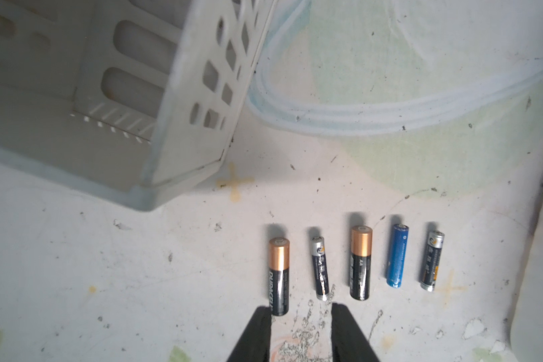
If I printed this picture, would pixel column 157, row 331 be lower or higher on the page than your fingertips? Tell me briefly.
Pixel column 157, row 331 is lower in the picture.
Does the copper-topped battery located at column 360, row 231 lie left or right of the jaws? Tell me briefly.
The copper-topped battery located at column 360, row 231? right.
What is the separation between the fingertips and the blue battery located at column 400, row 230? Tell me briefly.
About 9.3 cm from the blue battery located at column 400, row 230.
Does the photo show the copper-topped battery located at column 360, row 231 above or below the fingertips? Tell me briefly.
In the photo, the copper-topped battery located at column 360, row 231 is above the fingertips.
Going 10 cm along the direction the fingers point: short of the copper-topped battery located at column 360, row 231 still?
nope
